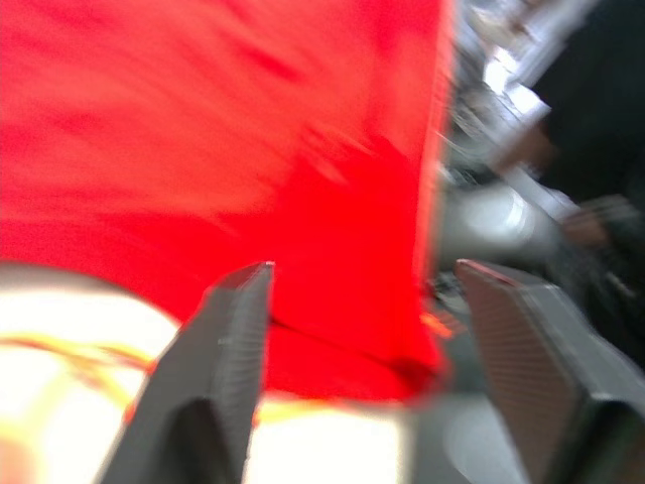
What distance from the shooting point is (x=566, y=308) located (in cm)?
7.2

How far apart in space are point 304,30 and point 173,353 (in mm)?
324

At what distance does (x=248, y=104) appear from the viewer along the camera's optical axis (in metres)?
0.272

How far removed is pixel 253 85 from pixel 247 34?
53mm

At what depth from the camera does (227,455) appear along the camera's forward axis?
6.4cm

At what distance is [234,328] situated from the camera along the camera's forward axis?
71mm

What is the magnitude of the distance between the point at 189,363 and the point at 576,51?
3.862 ft

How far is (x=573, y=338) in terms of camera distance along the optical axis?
66 mm

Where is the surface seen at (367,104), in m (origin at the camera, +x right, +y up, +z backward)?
(0.034, 0.104, -0.301)

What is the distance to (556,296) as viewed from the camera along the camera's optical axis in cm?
7.5

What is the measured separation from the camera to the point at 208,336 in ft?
0.228

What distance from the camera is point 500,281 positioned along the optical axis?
0.274ft

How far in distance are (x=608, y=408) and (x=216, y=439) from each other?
6.0 centimetres

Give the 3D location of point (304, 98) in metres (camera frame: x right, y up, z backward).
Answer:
(-0.013, 0.105, -0.290)

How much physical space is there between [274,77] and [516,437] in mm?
280

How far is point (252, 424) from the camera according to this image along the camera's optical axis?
77mm

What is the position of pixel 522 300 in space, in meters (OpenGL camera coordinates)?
(0.037, -0.011, -0.074)
